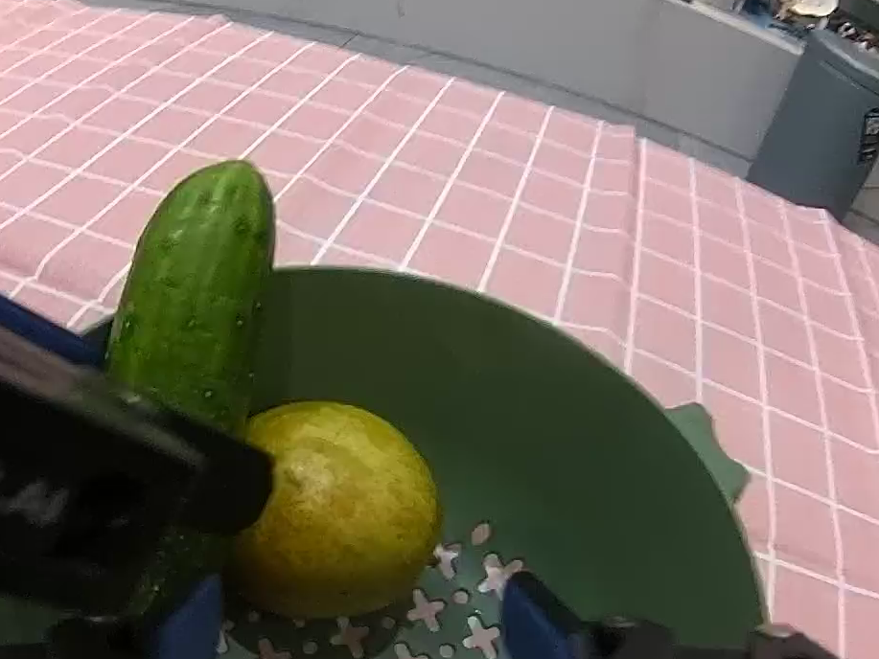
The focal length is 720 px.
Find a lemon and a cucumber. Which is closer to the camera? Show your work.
Lemon: at (344, 536), depth ≈ 18.0 cm
Cucumber: at (190, 306), depth ≈ 15.9 cm
Comparison: 15.9 < 18.0
Answer: cucumber
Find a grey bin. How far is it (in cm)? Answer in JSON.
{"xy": [840, 108], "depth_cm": 107.9}
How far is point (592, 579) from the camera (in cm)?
20.0
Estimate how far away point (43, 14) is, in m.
0.530
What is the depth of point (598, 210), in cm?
40.3
